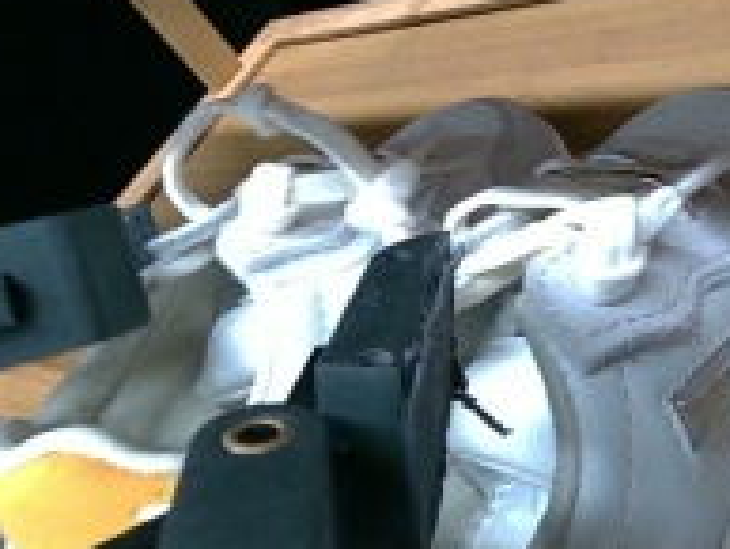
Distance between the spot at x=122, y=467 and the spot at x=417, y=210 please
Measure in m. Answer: About 0.058 metres.
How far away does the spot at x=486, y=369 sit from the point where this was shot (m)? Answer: It's about 0.096 metres away.
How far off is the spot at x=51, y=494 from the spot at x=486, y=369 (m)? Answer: Straight line: 0.056 metres.
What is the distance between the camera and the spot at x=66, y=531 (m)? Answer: Estimated at 0.110 metres.
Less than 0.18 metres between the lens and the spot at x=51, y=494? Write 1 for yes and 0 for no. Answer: 1
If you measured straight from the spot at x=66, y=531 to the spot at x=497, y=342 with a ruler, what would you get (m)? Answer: Looks like 0.058 metres.
